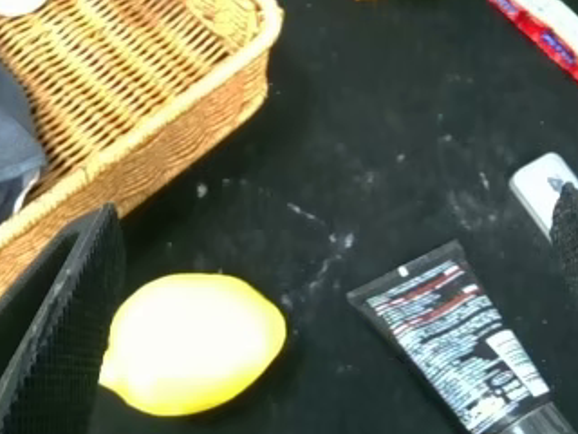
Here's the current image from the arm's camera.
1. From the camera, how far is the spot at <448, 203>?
about 0.362 metres
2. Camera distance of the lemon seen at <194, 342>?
about 0.258 metres
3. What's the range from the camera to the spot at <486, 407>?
about 0.279 metres
